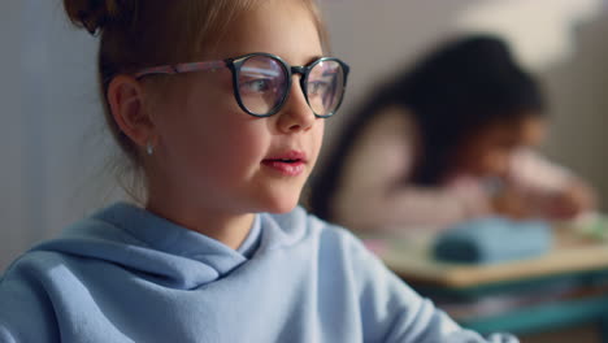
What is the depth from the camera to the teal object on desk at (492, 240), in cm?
163.0
